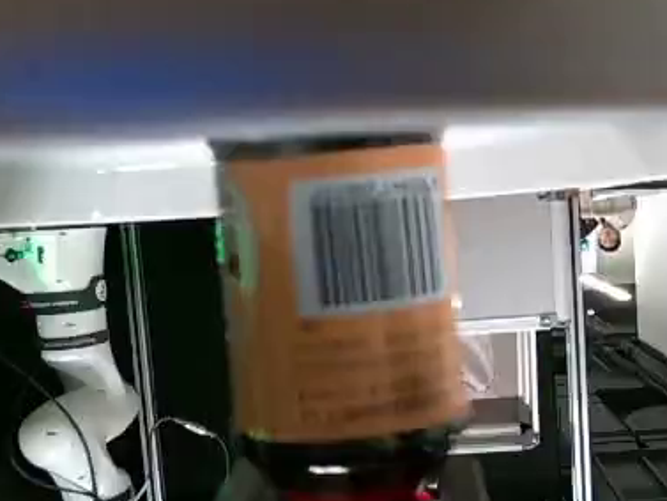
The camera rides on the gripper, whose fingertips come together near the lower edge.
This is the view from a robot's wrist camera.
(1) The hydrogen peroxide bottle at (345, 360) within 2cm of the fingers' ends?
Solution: No
